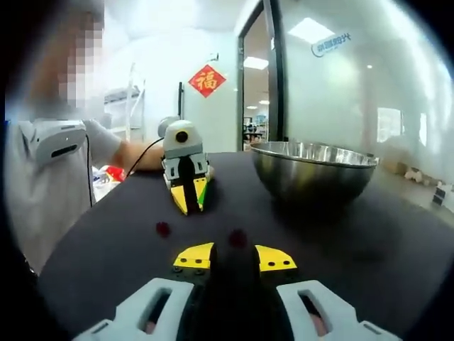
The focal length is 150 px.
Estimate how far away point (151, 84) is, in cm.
153.2
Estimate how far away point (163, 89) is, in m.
1.568
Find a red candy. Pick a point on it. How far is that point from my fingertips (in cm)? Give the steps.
Where the fingertips would meet: pixel (246, 235), depth ≈ 12.8 cm
Red candy: pixel (237, 238), depth ≈ 14.7 cm
Ahead = object depth - fingertip depth = 14.7 - 12.8 = 1.9 cm
Right of the fingertips ≈ -0.8 cm
Down from the fingertips ≈ 1.1 cm
Straight-line distance = √(ahead² + right² + down²) = √(1.9² + (-0.8)² + 1.1²) = 2.3 cm
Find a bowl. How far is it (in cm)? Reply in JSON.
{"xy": [311, 175], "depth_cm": 13.1}
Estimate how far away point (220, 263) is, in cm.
11.7
